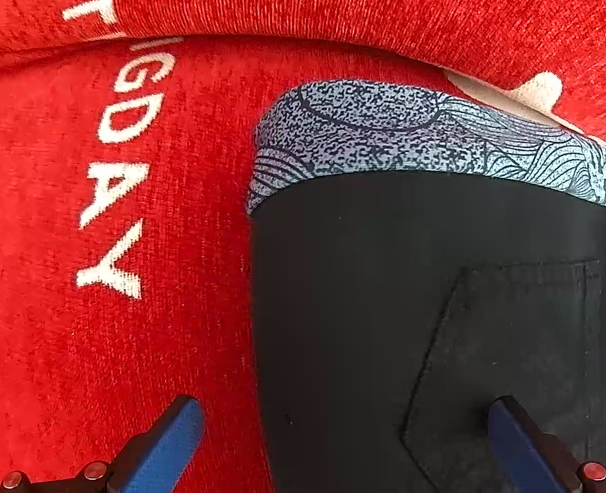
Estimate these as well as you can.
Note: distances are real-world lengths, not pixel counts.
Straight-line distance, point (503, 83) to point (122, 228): 24.7 cm.
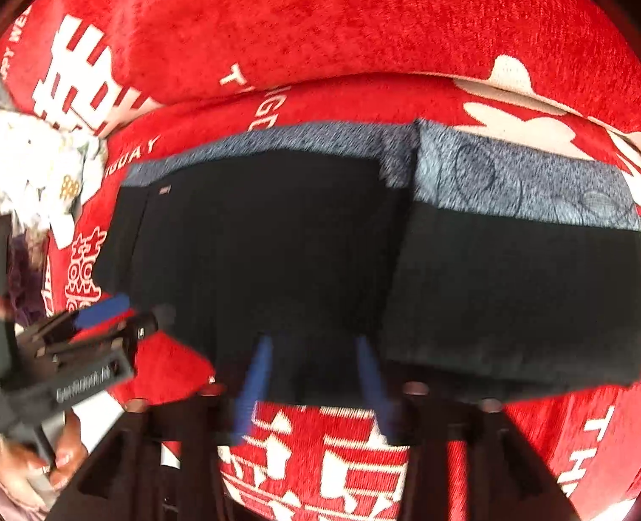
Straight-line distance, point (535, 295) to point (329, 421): 16.0 cm.
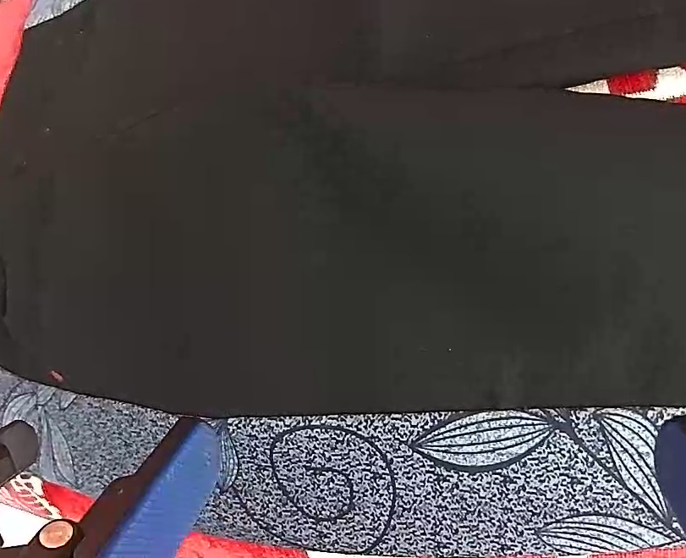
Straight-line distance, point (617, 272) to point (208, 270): 14.1 cm.
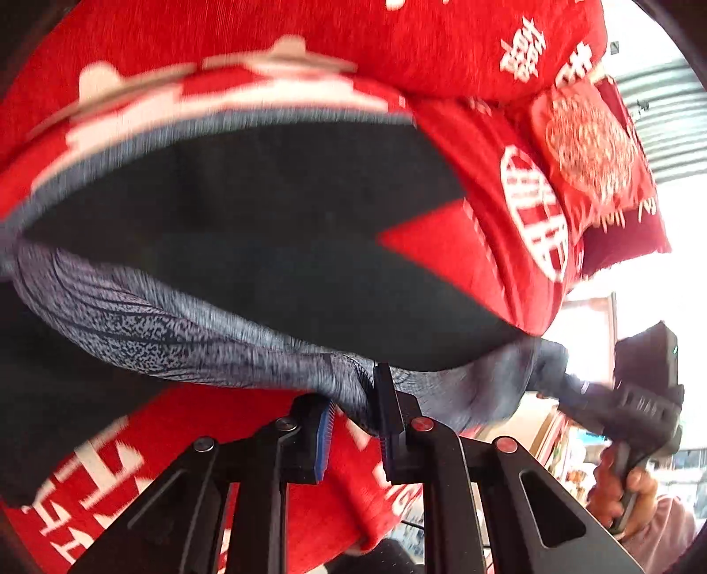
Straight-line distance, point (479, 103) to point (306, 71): 37.7 cm.
